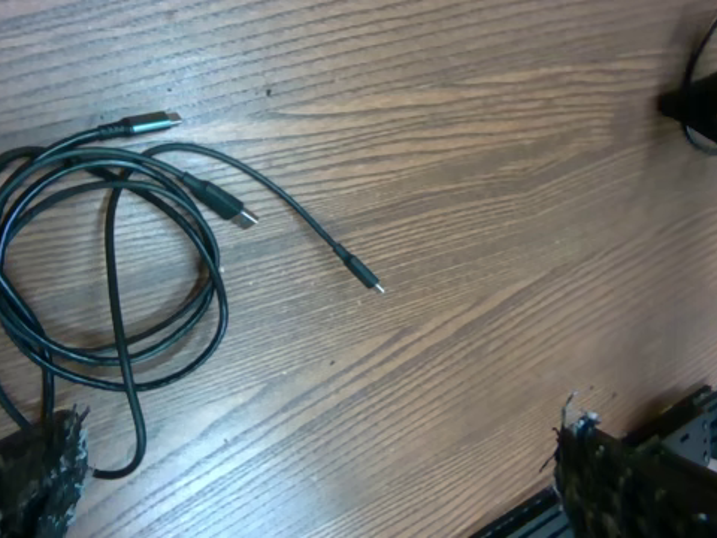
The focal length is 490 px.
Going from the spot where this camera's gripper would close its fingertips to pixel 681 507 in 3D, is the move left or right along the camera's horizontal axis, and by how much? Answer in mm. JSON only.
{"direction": "right", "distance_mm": 50}

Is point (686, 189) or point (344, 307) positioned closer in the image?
point (344, 307)

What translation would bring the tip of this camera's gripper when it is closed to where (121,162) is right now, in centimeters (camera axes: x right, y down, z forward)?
(-11.4, -8.9, 14.6)

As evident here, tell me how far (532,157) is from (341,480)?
11.32 inches

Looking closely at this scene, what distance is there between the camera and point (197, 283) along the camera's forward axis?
11.01 inches

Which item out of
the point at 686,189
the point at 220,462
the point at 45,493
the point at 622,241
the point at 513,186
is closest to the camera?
the point at 45,493

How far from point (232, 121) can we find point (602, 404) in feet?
1.411

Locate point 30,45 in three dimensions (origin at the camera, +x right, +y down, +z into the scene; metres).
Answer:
(-0.160, -0.109, 0.225)

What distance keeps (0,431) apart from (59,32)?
20.6 centimetres

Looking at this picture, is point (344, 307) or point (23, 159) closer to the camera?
point (23, 159)

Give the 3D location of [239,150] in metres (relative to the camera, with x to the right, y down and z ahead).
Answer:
(-0.070, -0.070, 0.281)

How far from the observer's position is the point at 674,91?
466 mm

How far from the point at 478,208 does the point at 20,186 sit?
11.68 inches

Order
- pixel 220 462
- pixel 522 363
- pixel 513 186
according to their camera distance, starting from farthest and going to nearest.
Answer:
pixel 522 363, pixel 513 186, pixel 220 462

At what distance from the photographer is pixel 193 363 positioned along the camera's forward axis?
0.274 meters

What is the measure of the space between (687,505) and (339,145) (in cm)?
27.5

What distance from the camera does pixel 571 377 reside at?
1.489 ft

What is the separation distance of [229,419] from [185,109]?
187 mm

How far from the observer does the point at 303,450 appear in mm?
329

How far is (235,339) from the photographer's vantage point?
11.61 inches

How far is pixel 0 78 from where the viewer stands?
0.725 ft

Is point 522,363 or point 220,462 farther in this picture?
point 522,363

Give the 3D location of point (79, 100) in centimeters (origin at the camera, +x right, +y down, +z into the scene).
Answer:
(-14.3, -8.6, 23.8)

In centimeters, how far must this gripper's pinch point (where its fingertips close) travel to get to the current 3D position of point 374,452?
28.2

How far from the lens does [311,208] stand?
1.010 feet

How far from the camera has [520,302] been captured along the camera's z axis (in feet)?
1.344

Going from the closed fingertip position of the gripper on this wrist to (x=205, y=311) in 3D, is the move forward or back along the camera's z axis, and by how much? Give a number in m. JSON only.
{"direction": "forward", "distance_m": 0.182}
